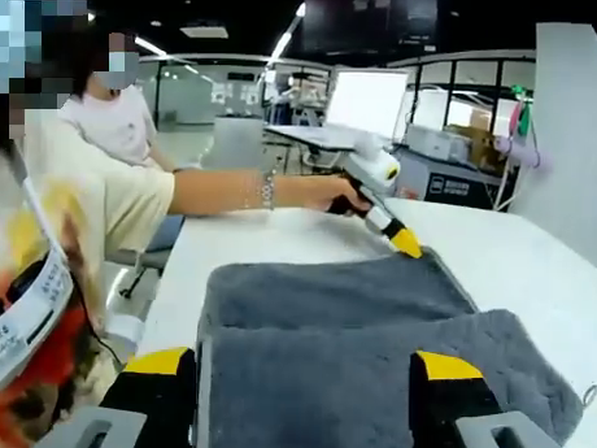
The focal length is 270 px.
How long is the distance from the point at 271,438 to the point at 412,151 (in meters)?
2.50

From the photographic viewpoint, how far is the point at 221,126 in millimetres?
3326

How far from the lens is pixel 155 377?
3.06 inches

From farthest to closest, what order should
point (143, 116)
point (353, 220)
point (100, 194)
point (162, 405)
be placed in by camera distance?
point (143, 116), point (353, 220), point (100, 194), point (162, 405)

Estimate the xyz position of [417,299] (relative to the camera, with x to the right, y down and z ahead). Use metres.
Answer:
(0.147, 0.092, 0.308)

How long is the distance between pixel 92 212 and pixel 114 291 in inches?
44.96

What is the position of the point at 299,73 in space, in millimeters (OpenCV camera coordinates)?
(23, -3899, 6354)

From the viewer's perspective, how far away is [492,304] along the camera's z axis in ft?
1.03

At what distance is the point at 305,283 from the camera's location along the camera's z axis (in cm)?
31.8

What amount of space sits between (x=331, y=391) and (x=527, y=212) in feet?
9.25

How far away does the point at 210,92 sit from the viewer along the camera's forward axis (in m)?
5.85

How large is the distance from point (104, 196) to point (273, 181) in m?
0.27

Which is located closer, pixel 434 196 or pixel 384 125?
pixel 384 125

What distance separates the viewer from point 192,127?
6136mm

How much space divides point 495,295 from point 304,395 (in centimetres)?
34.5

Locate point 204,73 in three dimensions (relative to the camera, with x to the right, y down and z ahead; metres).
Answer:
(-2.249, -3.638, 5.622)

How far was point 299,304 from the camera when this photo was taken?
28.5 cm

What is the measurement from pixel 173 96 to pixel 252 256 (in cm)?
690.4

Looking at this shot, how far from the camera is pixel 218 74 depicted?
18.701 ft

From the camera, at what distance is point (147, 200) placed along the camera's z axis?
14.55 inches

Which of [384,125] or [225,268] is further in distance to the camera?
[384,125]

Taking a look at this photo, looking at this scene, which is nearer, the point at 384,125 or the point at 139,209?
the point at 139,209

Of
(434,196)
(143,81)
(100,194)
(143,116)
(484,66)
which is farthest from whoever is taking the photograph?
(143,81)
